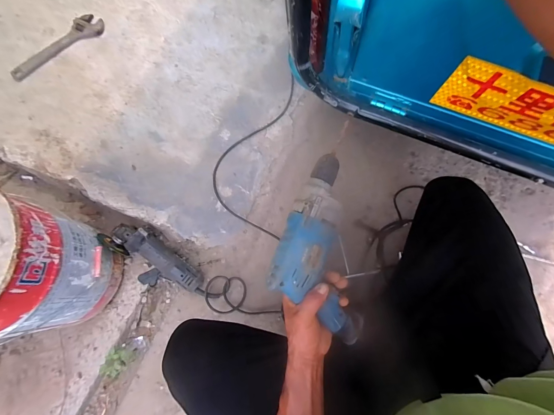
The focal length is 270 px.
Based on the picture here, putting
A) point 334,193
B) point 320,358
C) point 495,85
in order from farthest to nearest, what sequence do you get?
point 334,193, point 320,358, point 495,85

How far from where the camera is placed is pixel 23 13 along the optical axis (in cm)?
83.1

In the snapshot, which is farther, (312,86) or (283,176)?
(283,176)

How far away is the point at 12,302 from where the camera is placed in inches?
20.17

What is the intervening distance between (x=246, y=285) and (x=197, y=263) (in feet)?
0.57

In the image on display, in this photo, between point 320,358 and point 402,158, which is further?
point 402,158

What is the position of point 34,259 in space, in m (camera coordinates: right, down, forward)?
(-0.461, 0.098, 0.541)

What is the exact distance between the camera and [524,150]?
15.68 inches

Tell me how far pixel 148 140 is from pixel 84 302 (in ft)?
1.50

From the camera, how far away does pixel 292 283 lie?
1.293 ft

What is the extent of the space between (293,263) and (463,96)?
0.34 metres

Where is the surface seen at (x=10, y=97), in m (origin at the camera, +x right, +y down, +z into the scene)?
(-0.758, -0.317, 0.794)

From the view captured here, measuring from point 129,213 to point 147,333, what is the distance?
0.36 meters

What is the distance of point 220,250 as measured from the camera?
0.82m

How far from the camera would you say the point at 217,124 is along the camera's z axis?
2.723ft

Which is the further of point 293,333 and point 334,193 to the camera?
point 334,193

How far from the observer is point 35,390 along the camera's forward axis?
0.80 m

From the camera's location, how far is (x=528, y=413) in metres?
0.21

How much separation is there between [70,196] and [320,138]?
81.2 cm

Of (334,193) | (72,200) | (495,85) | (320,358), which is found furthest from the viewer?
(72,200)

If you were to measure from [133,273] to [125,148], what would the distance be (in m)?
0.37

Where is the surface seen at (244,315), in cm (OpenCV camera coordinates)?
(-8.7, 29.8, 76.2)

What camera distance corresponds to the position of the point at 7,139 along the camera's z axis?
79.9 centimetres
